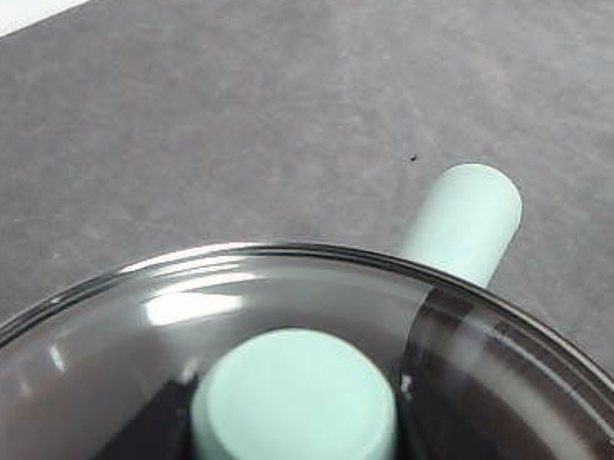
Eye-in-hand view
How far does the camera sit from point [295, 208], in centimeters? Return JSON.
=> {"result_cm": 41.8}
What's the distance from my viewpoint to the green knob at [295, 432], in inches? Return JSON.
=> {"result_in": 4.2}
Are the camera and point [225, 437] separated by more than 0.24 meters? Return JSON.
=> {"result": false}
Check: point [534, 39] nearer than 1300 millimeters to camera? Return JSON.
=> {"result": true}
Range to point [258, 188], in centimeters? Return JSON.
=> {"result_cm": 42.9}
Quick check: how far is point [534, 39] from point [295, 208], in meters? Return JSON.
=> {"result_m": 0.271}
